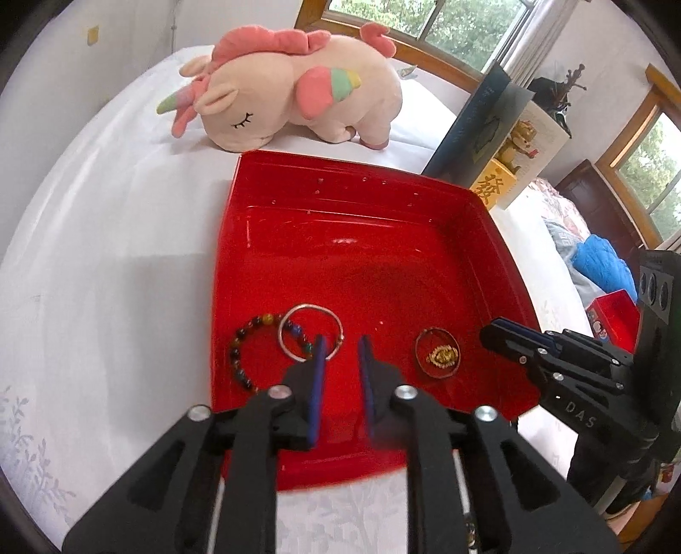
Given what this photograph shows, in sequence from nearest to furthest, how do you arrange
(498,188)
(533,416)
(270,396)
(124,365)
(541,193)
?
(270,396), (124,365), (533,416), (498,188), (541,193)

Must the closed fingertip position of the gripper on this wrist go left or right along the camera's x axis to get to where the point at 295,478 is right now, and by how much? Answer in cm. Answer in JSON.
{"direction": "left", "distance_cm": 2.4}

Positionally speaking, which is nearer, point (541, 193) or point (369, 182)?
point (369, 182)

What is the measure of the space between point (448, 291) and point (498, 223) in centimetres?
22.4

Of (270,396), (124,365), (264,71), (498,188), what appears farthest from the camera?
(498,188)

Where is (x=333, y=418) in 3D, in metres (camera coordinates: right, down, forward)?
(-0.005, 0.098, 0.169)

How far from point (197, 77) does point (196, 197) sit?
0.453ft

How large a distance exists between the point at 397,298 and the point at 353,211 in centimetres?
10.2

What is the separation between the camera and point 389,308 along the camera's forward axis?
229 mm

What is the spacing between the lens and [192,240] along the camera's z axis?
0.20 meters

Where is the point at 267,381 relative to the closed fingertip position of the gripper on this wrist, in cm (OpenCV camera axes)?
(-5.2, 3.5, 3.8)

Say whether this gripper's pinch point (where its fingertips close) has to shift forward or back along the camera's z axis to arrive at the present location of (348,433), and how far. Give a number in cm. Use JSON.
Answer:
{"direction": "forward", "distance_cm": 3.5}

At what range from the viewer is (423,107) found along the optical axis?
61.1cm

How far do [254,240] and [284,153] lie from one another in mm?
81

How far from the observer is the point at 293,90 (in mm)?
218

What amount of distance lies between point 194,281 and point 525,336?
25.2 centimetres

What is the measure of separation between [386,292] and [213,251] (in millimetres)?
160

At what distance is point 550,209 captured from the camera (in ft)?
4.82

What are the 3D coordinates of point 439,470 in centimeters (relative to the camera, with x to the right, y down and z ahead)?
(2.3, 4.5, 4.7)

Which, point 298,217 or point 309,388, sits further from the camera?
point 298,217

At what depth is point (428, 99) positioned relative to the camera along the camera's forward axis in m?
0.70

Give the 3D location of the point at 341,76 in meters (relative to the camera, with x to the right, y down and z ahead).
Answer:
(0.000, -0.221, 0.220)

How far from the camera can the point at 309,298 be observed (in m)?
0.21

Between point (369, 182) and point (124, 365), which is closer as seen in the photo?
point (124, 365)

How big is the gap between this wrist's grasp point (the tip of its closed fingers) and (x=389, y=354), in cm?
9.0

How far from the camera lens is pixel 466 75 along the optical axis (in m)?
1.37

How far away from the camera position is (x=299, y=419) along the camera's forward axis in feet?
0.24
